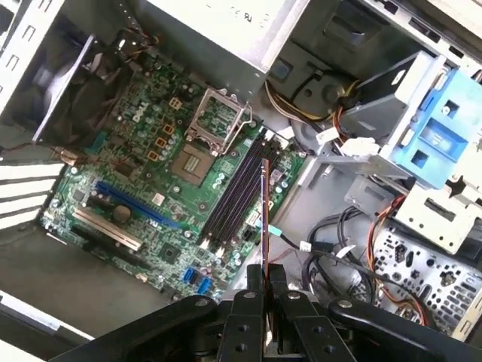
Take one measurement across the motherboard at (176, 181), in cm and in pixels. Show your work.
Real span ≈ 24.6 cm
Edges: (124, 270), (228, 96)
Span in the image = sqrt((228 - 124)^2 + (270 - 96)^2) = 203 px
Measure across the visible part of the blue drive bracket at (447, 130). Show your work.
Real span ≈ 4.3 cm
Edges: (418, 112), (467, 144)
Span in the image = sqrt((467 - 418)^2 + (144 - 112)^2) = 59 px
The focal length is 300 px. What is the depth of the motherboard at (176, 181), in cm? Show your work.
Distance = focal length * real span / span in the image = 300 * 24.6 / 203 = 36.4 cm
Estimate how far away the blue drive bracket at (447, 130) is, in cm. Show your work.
Distance = focal length * real span / span in the image = 300 * 4.3 / 59 = 21.9 cm
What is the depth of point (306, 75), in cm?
37.2
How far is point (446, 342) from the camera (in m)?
0.084
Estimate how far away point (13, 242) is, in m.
0.309
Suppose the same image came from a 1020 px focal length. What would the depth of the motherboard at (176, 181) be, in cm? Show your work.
Distance = focal length * real span / span in the image = 1020 * 24.6 / 203 = 123.6 cm
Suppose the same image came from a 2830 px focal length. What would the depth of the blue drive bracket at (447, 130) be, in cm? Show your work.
Distance = focal length * real span / span in the image = 2830 * 4.3 / 59 = 206.3 cm
